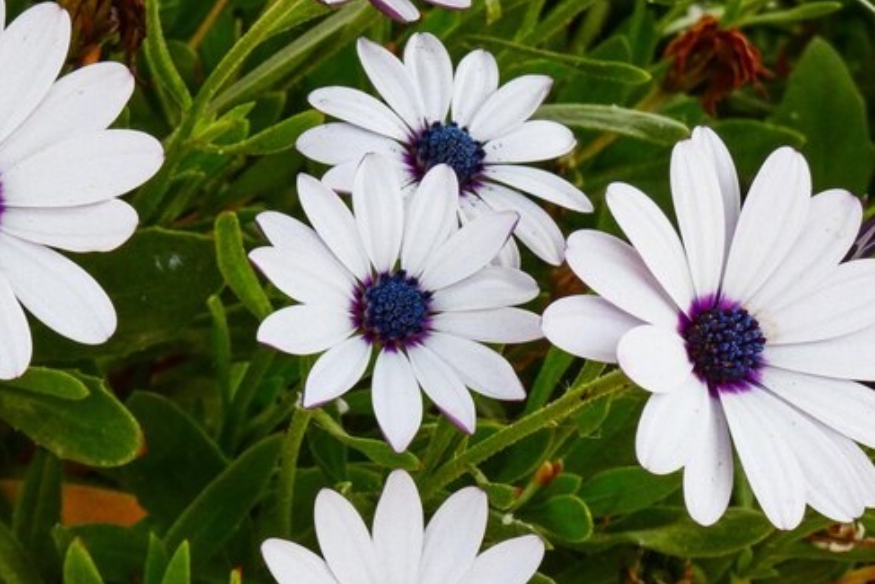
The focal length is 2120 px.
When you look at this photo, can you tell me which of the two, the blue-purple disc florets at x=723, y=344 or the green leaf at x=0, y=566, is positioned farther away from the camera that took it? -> green leaf
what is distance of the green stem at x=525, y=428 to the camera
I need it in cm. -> 34.4
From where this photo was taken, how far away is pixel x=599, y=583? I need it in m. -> 0.444
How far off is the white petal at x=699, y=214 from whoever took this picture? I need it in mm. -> 330
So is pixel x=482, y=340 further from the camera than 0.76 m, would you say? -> Nope
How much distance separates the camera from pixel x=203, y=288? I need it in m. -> 0.398
